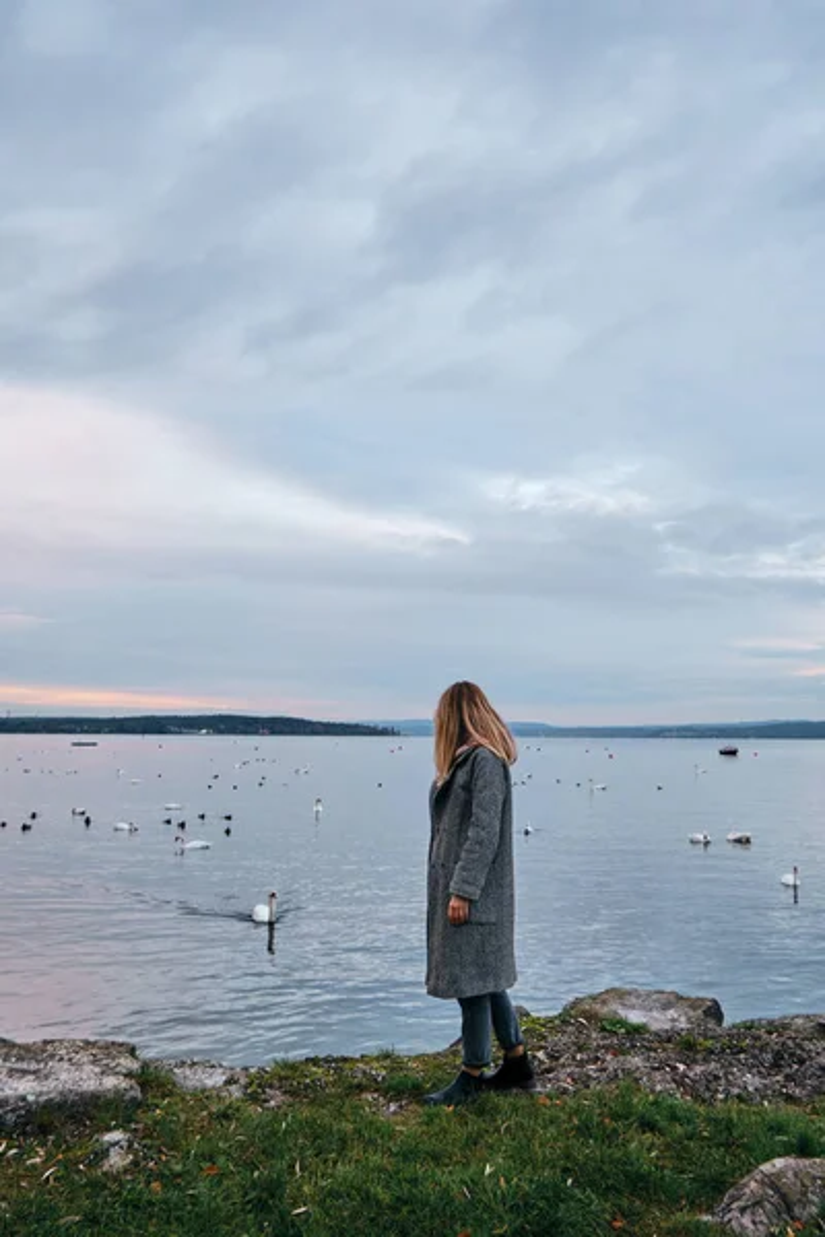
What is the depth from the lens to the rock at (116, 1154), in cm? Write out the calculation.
Edges: (116, 1130), (116, 1173)
True size parallel to the image plane ≈ 26.3 cm
Apparent size = 1173 - 1130 = 43 px
Focal length ≈ 960 px
Distance from the camera = focal length × true size / apparent size = 960 × 26.3 / 43 = 587.2 cm
